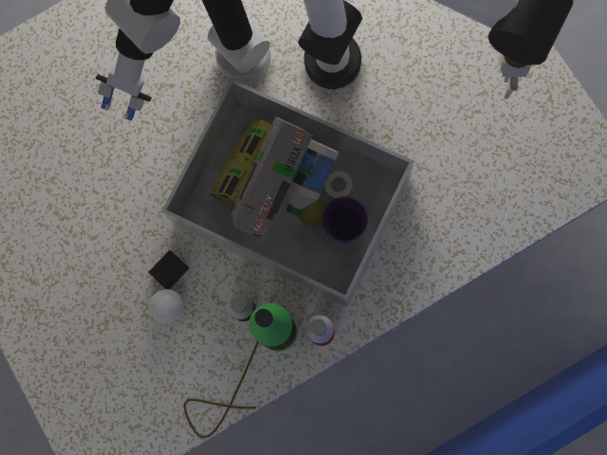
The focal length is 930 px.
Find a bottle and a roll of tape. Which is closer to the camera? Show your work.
Bottle: pixel (320, 330), depth ≈ 171.9 cm
Roll of tape: pixel (341, 176), depth ≈ 189.6 cm
Compare the depths: 171.9 < 189.6
Closer to the camera: bottle
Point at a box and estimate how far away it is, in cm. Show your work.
Location: (270, 178)
Edge pixels: (245, 231), (294, 125)
Size in the image = √((294 − 245)² + (231 − 125)²) = 117 px
True size ≈ 21.1 cm
Distance from the camera = focal length × true size / size in the image = 930 × 21.1 / 117 = 167.7 cm
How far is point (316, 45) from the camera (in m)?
1.76
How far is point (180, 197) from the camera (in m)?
1.86
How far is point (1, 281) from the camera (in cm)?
191.9
